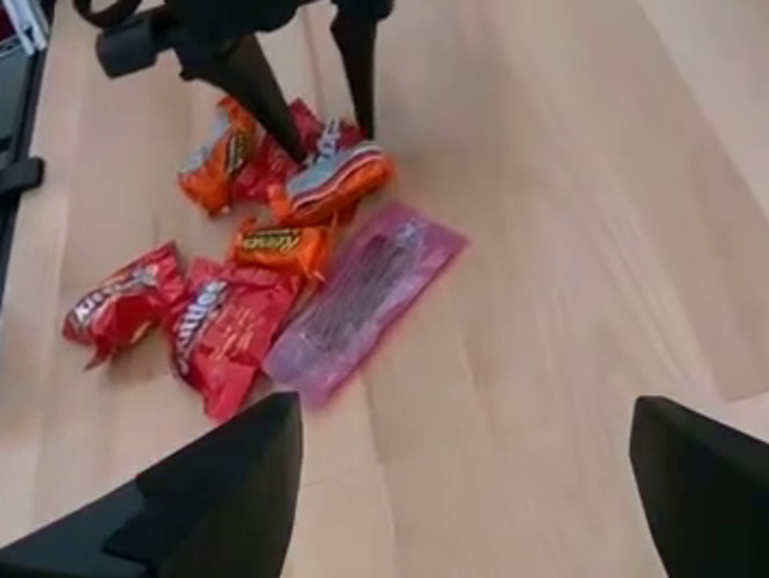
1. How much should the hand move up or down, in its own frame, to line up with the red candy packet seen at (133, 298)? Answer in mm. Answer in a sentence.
The TCP, moving up or down in the tool frame to center on the red candy packet seen at (133, 298), needs to go 77 millimetres down.
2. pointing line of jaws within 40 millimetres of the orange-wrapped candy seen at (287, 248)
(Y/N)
N.
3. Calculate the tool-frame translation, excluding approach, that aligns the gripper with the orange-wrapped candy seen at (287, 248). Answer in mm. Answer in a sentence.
To center the orange-wrapped candy seen at (287, 248) on the tool axis, the gripper moves 72 millimetres left and 47 millimetres down.
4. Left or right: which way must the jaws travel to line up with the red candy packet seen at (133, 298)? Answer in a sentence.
With respect to the fingers, the red candy packet seen at (133, 298) is located on the left.
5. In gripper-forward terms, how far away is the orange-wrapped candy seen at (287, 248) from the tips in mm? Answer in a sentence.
Only counting the approach direction, the orange-wrapped candy seen at (287, 248) is forward of the fingertip plane by 246 millimetres.
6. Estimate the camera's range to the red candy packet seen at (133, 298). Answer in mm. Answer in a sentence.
The camera is separated from the red candy packet seen at (133, 298) by 372 millimetres.
